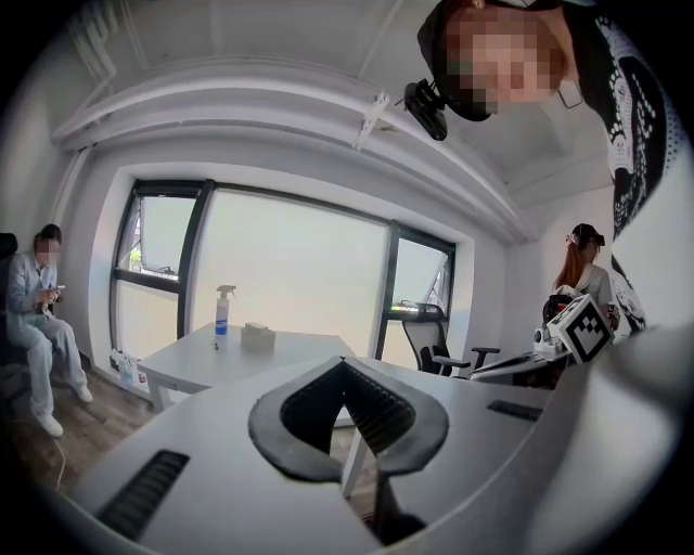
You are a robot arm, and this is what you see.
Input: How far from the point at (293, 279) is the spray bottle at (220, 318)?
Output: 67.4 cm.
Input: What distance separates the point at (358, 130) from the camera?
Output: 77.2 cm.
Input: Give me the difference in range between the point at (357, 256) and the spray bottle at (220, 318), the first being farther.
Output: 79.3 cm.
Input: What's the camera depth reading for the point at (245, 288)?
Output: 115.0 cm.
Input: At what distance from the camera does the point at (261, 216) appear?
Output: 119.1 cm.
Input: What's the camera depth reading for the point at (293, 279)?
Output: 125.9 cm.
